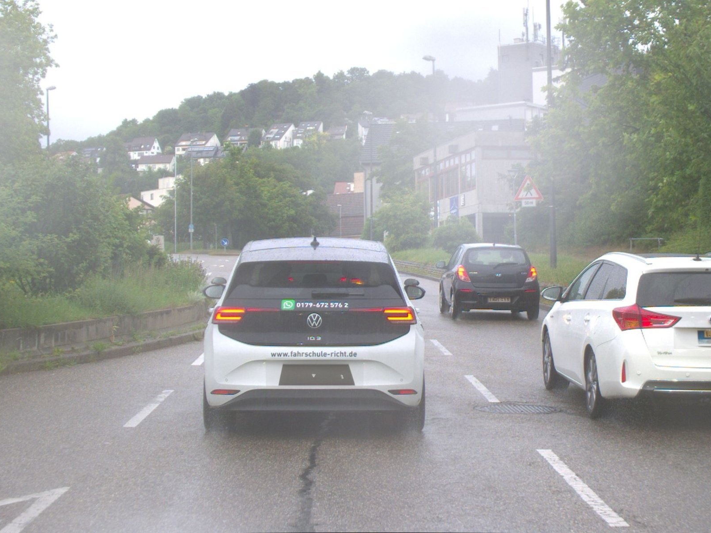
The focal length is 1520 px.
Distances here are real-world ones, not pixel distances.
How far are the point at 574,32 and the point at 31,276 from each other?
20257 millimetres

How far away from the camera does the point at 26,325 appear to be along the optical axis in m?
17.9

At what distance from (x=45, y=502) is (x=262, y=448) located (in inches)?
98.4

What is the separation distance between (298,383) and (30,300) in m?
8.55

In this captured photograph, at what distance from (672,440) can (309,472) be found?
3.36 metres

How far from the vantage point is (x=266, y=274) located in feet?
37.8

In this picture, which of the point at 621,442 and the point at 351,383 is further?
the point at 621,442

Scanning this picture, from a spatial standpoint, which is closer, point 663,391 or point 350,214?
point 350,214

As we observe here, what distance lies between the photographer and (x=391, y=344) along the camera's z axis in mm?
11332

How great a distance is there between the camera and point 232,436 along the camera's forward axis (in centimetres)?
1145

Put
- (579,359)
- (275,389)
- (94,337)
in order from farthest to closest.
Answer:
(94,337)
(579,359)
(275,389)

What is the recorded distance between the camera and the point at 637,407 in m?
12.1

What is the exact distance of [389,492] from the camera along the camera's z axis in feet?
31.2

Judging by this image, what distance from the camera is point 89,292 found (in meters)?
21.2

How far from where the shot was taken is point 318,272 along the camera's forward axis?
37.2ft

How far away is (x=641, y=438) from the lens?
12.1 metres

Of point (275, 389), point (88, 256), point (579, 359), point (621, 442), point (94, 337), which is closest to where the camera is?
point (275, 389)

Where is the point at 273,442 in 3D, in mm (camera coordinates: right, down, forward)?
(-609, 1307, 11388)

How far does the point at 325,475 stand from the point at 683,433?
10.1 ft

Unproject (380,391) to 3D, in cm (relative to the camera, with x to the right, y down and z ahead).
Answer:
(18, 91, 1120)

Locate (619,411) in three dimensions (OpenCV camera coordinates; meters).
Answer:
(2.15, 1.17, 12.39)

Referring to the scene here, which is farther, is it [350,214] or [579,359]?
[579,359]

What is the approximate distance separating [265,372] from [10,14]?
6248 cm
